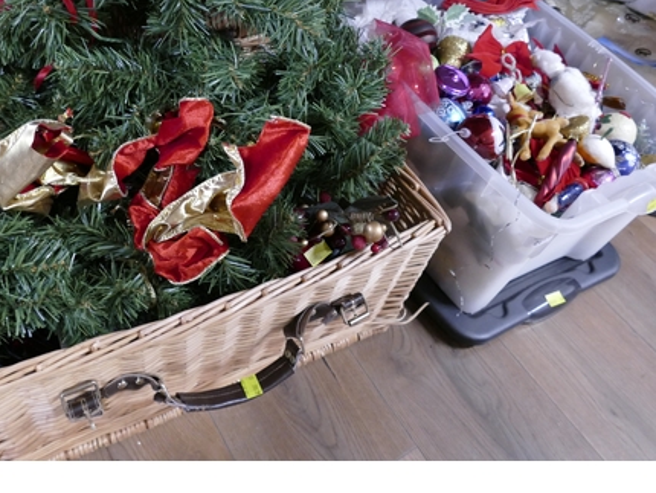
**How far apart, point to point, are the basket leather strap @ (228, 394) and the red fabric bow @ (182, 180)?
1: 89 cm 2: 10 cm 3: 43 cm 4: 21 cm**
4: 21 cm

**Tell me how far into the scene the surface at (612, 278) sits, measured from the camera.
1: 62 cm 2: 119 cm 3: 17 cm 4: 32 cm**
2: 119 cm

**Is distance camera to the christmas bauble @ (484, 135) smaller than 40 cm?
1: Yes 2: No**
2: No

**How far off is the metal buckle on strap @ (83, 402) from the gold ribbon @ (25, 170)?
1: 21 cm 2: 82 cm 3: 42 cm**
1: 21 cm

**Estimate how far from the lens the red fabric bow @ (182, 180) is.
1: 79 cm 2: 121 cm**
1: 79 cm

**i need the depth for the metal buckle on strap @ (83, 402)
1: 38 cm 2: 181 cm 3: 392 cm 4: 83 cm**
4: 83 cm

**Depth of the surface at (534, 307) minus depth of the gold ribbon @ (25, 170)?
1: 33 cm 2: 9 cm 3: 17 cm 4: 5 cm**
1: 33 cm

**I'd like the distance from the camera to the basket leather strap @ (228, 394).
1: 87 cm 2: 377 cm 3: 42 cm 4: 181 cm**
1: 87 cm

